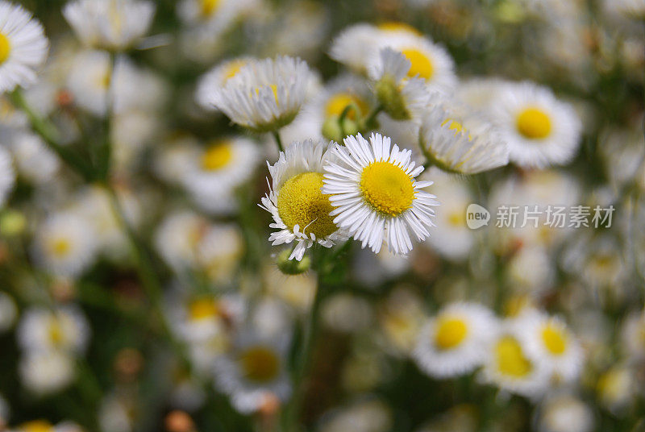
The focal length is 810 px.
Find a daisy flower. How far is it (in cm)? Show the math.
Pixel: (379, 193)
Edge pixels: (339, 145), (411, 248)
Size in pixels = sqrt((411 - 339)^2 + (248 - 145)^2) = 126 px
Physical size: about 2.1 cm
Depth = focal length * physical size / size in pixels = 810 * 2.1 / 126 = 13.5 cm
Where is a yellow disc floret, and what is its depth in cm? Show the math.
Pixel: (305, 205)
Edge pixels: (290, 178), (324, 236)
Size in pixels = sqrt((324 - 290)^2 + (236 - 178)^2) = 67 px
Physical size: about 1.1 cm
Depth = focal length * physical size / size in pixels = 810 * 1.1 / 67 = 13.3 cm
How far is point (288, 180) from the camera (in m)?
0.140
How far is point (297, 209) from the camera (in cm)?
13.5
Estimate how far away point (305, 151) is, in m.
0.139
